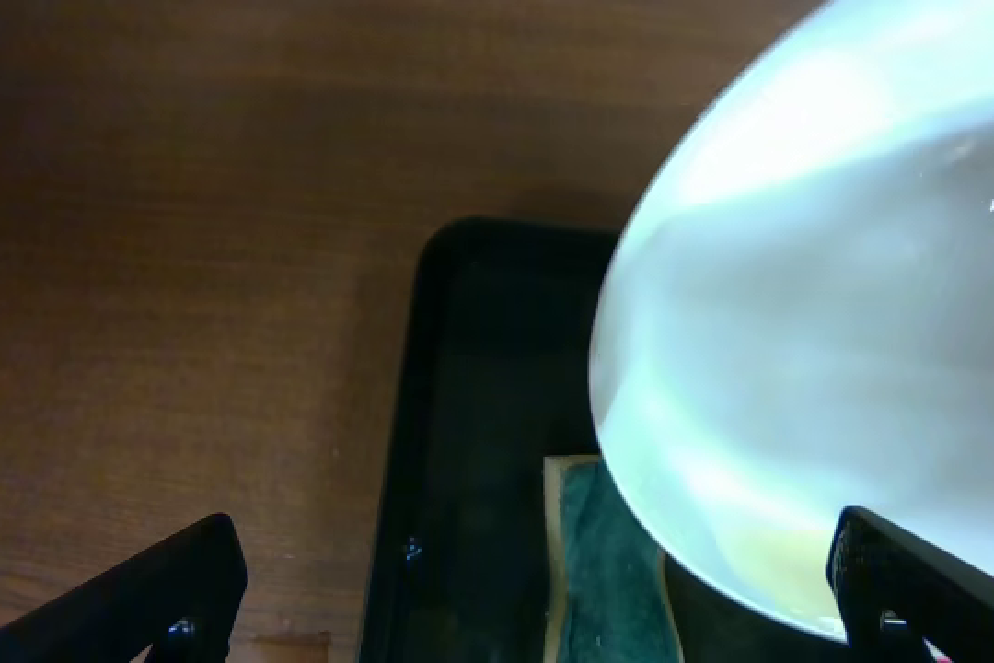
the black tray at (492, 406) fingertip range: 17.6 centimetres
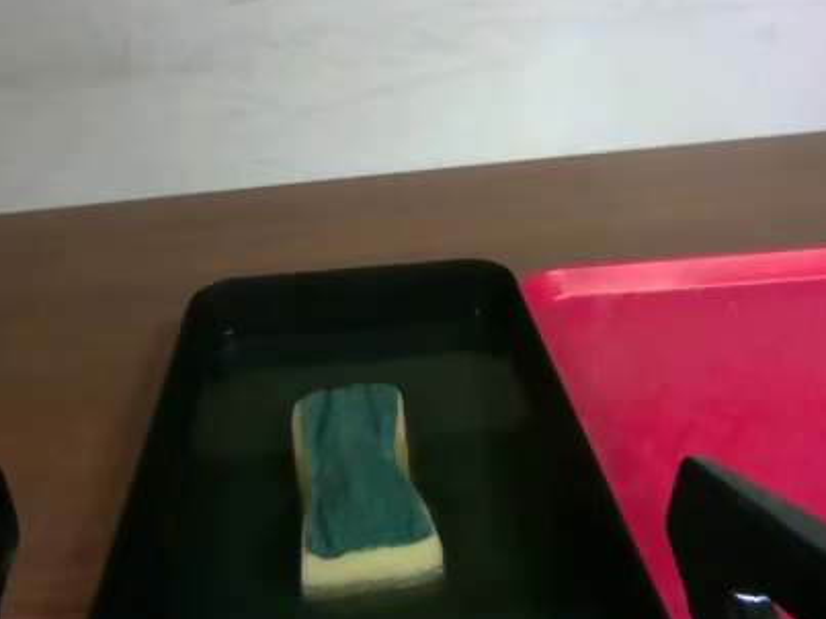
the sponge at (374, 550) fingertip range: 17.7 centimetres
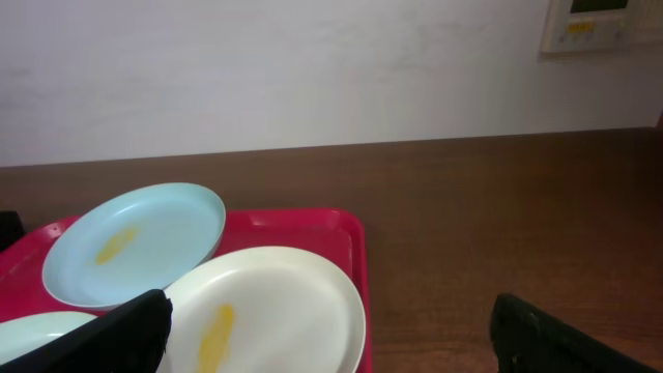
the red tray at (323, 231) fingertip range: 30.5 centimetres
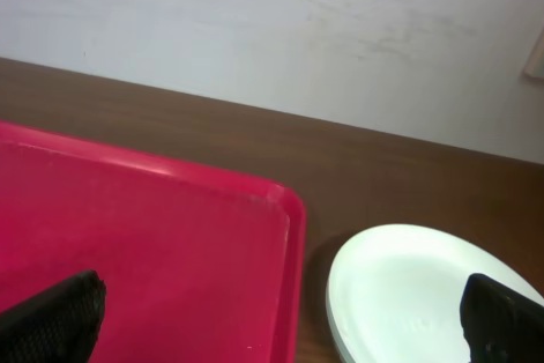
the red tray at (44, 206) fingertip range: 32.4 centimetres
